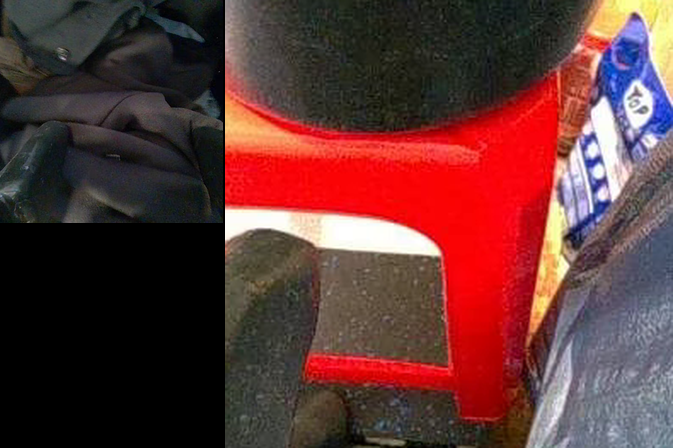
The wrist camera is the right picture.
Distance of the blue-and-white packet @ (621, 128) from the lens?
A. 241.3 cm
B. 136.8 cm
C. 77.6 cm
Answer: C
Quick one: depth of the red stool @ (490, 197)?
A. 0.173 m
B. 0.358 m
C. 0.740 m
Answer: B
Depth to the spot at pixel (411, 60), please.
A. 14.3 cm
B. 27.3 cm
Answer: B
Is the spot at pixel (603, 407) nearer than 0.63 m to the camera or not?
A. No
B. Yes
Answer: B
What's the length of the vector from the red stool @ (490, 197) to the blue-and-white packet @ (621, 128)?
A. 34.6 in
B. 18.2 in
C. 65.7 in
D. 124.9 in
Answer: B
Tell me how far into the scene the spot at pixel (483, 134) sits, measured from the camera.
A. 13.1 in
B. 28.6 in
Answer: A
